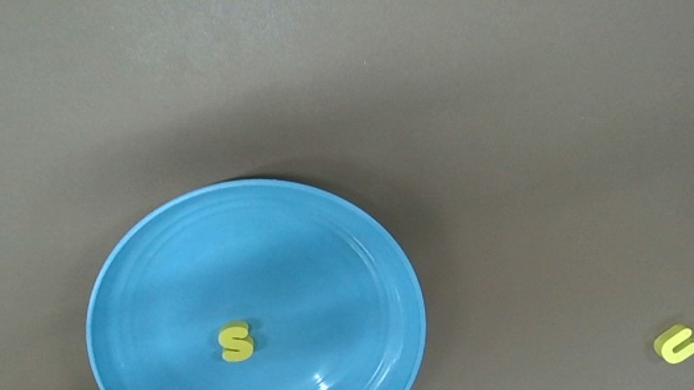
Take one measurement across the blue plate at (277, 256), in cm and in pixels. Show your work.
Physical size ≈ 19.5 cm
Opposite edges: (87, 328), (425, 328)
Size in the image = 425 − 87 = 338 px
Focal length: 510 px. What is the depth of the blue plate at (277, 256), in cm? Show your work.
Depth = focal length × physical size ÷ size in the image = 510 × 19.5 ÷ 338 = 29.4 cm
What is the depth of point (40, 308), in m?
0.307
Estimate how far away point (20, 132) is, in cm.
27.0
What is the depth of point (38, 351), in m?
0.317
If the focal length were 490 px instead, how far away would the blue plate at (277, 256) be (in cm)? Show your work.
Depth = focal length × physical size ÷ size in the image = 490 × 19.5 ÷ 338 = 28.3 cm
